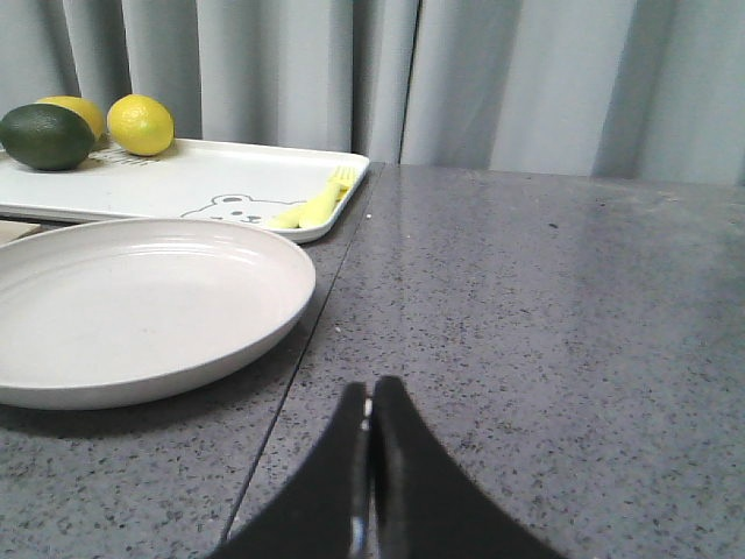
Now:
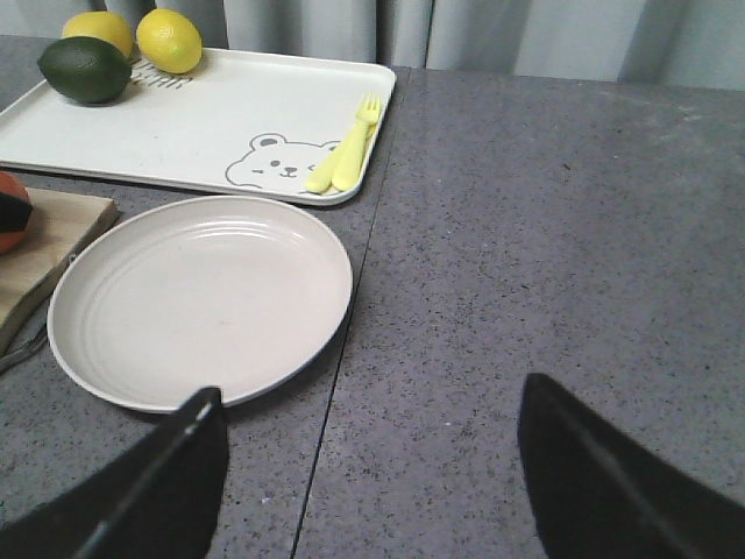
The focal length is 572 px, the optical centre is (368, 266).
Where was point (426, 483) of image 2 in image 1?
hidden
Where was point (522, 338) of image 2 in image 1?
[528, 354]
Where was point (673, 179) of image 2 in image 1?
[669, 237]
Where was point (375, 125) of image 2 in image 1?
[347, 189]
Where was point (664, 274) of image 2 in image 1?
[684, 303]
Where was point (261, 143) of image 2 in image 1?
[223, 200]
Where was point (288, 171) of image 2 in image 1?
[250, 219]
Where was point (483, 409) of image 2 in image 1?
[488, 421]
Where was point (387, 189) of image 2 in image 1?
[360, 235]
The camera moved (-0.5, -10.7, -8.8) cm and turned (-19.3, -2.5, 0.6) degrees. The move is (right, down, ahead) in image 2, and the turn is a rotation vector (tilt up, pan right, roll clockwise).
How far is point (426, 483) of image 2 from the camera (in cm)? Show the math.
In image 1: hidden, so can't triangulate
Depth by eye ≈ 31.5 cm
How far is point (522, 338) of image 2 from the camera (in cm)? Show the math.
In image 1: (528, 354)
Lens distortion: small
Corrected for the turn = (528, 354) rotated by (19.3, 2.5, -0.6) degrees = (556, 157)
Parallax in y = 157 - 338 = -181 px
Pixels from centre = 157 - 266 = -109 px
Depth = (focal length * move down - pixels from centre * move ahead) / parallax = (572 * (-10.7) - (-109) * (-8.8)) / (-181) = (-6120.4 - 959.2) / (-181) = -7079.6 / (-181) = 39.1 cm
